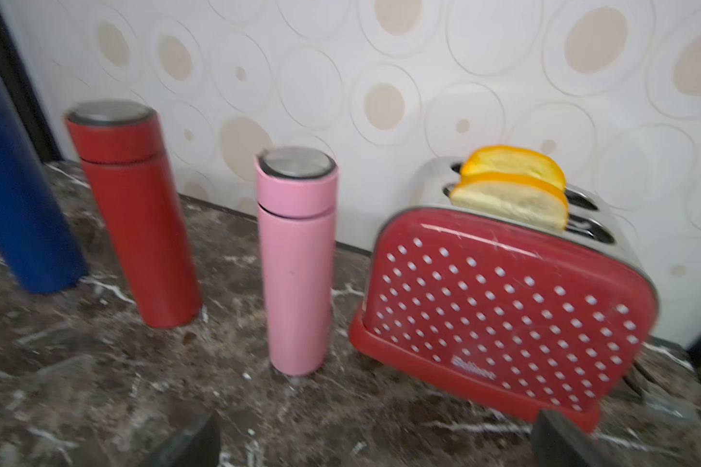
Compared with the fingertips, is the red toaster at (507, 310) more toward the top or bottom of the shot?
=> Top
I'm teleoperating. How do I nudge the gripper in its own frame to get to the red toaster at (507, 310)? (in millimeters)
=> Right by 114 mm, down by 88 mm and forward by 170 mm
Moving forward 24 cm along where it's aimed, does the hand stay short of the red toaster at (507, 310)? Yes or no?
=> No
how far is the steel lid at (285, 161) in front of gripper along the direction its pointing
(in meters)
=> 0.180 m
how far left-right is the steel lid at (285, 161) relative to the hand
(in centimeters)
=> Left by 6.9 cm
